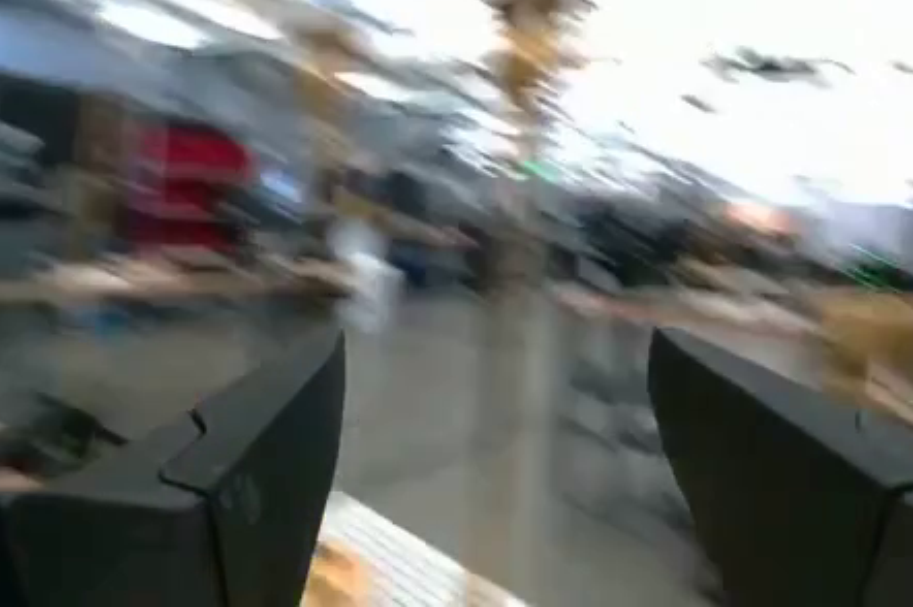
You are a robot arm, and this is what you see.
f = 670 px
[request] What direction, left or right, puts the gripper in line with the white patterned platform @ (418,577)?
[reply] Left
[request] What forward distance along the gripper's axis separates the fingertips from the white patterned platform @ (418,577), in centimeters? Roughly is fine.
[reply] 14 centimeters
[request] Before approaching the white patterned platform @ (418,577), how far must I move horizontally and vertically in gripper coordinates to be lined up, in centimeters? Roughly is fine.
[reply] 2 centimeters to the left and 20 centimeters down
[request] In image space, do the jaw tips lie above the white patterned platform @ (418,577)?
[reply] Yes
